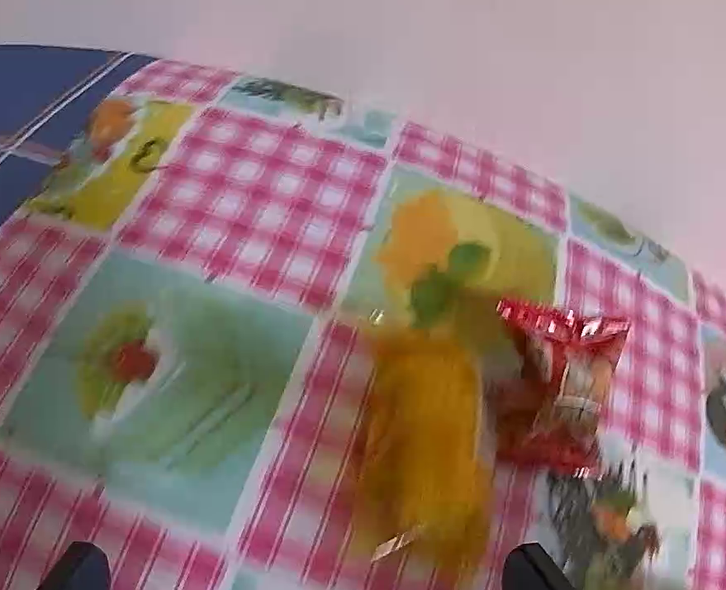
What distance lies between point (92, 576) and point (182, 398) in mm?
127

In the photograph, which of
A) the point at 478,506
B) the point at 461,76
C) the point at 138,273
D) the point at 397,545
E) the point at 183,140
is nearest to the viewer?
the point at 478,506

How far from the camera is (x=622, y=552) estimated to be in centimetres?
21.3

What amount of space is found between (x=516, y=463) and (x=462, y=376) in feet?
0.234

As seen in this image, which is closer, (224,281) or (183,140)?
(224,281)

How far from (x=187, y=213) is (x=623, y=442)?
27.4 cm

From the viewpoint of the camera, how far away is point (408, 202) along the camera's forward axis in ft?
0.985

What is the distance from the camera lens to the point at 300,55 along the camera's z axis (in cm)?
34.3

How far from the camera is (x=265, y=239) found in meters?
0.269

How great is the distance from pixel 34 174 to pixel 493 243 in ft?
0.942

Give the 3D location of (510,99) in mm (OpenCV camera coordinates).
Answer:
(102, -138, 323)

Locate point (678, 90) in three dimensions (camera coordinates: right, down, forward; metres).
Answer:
(0.209, -0.147, 0.272)

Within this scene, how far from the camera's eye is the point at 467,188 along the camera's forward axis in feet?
1.047

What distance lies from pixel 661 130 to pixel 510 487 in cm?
26.1

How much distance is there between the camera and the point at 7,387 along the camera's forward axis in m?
0.189

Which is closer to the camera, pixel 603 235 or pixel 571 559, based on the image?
pixel 571 559

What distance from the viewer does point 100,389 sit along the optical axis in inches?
7.91

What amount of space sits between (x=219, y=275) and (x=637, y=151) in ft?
0.950

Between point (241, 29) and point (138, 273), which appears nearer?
point (138, 273)

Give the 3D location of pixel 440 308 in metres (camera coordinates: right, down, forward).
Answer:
(0.041, 0.006, 0.267)

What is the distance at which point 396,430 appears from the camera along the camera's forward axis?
187mm

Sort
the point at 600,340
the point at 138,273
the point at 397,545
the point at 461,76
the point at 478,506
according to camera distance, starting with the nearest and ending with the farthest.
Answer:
the point at 478,506
the point at 397,545
the point at 600,340
the point at 138,273
the point at 461,76

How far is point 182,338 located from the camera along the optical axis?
0.225 metres
